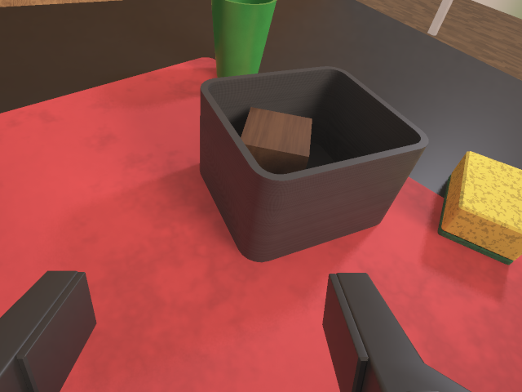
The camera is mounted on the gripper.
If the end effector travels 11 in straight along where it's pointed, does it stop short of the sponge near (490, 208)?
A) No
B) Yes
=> A)
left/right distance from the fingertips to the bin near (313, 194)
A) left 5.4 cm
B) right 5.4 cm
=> B)
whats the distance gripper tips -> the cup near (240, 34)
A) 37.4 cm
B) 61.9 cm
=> A)
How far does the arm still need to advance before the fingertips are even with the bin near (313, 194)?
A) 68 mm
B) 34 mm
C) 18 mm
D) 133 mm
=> D)
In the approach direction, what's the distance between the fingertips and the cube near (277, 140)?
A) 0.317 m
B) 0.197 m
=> B)
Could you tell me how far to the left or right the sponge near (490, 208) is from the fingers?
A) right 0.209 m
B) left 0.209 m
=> A)
